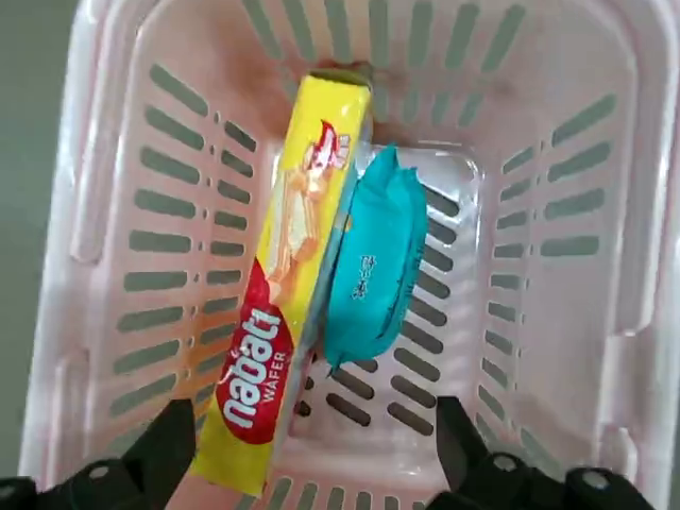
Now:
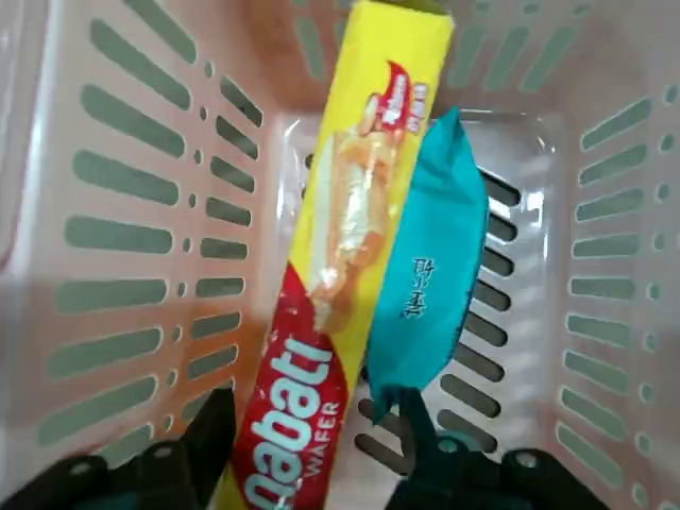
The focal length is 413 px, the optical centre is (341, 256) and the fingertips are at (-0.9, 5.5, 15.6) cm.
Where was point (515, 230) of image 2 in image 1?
[455, 235]
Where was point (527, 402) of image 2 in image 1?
[460, 369]
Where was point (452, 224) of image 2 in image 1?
[388, 230]
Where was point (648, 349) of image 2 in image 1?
[521, 324]
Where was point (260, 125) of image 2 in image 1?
[255, 151]
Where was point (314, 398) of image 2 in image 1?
[268, 348]
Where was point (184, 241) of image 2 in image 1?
[199, 244]
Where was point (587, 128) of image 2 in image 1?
[504, 159]
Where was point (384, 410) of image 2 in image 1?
[335, 367]
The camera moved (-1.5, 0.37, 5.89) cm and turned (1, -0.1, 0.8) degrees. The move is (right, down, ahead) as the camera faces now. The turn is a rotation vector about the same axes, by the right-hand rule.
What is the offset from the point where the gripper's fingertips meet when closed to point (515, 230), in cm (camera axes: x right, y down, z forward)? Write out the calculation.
Match in image 1: (455, 235)
Lens distortion: small
Corrected for the turn = (455, 235) rotated by (-1, 0.1, -0.8) degrees = (455, 241)
Disparity in x = 455 - 515 = -60 px
Pixels from centre = 455 - 341 = 114 px
Depth = (focal length * move right - pixels from centre * move ahead) / disparity = (413 * (-1.5) - 114 * 5.89) / (-60) = (-619.5 - 671.46) / (-60) = -1290.96 / (-60) = 21.5 cm
Right of the camera = (x - centre x) * depth / focal length = (515 - 341) * 21.5 / 413 = 9.1 cm
Down from the camera = (y - centre y) * depth / focal length = (230 - 256) * 21.5 / 413 = -1.4 cm
Offset = (right, down, depth) - fingertips = (9.1, -1.4, 21.5) - (-0.9, 5.5, 15.6) = (10.0, -6.9, 5.9) cm
Is that point where the fingertips would close? no
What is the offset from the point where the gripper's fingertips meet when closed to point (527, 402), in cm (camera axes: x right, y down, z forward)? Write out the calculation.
Match in image 1: (460, 369)
Lens distortion: small
Corrected for the turn = (460, 369) rotated by (-1, 0.1, -0.8) degrees = (463, 375)
Disparity in x = 463 - 527 = -64 px
Pixels from centre = 463 - 341 = 122 px
Depth = (focal length * move right - pixels from centre * move ahead) / disparity = (413 * (-1.5) - 122 * 5.89) / (-64) = (-619.5 - 718.58) / (-64) = -1338.08 / (-64) = 20.9 cm
Right of the camera = (x - centre x) * depth / focal length = (527 - 341) * 20.9 / 413 = 9.4 cm
Down from the camera = (y - centre y) * depth / focal length = (402 - 256) * 20.9 / 413 = 7.4 cm
Offset = (right, down, depth) - fingertips = (9.4, 7.4, 20.9) - (-0.9, 5.5, 15.6) = (10.3, 1.9, 5.3) cm
Is that point where the fingertips would close? no
